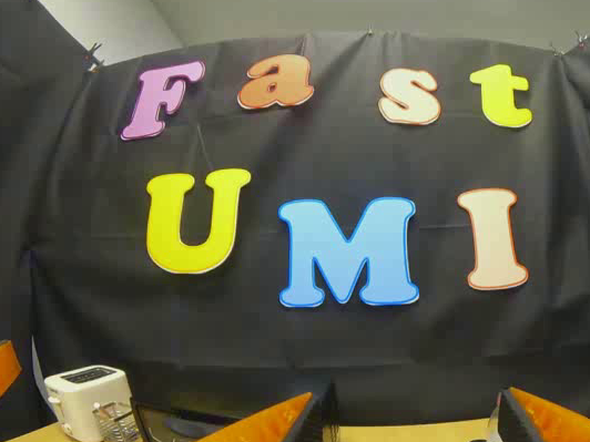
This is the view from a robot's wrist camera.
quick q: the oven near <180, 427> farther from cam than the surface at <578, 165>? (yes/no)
No.

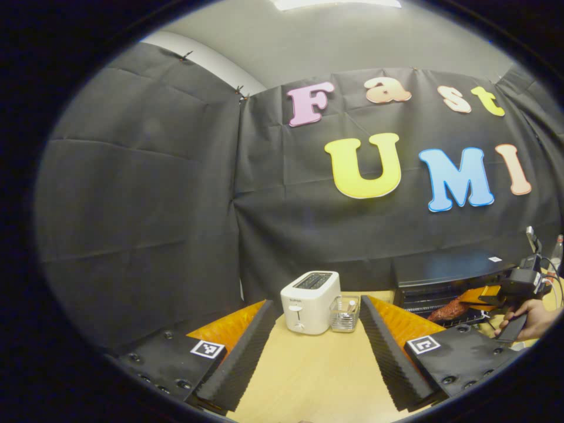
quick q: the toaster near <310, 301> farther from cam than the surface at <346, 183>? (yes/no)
No.

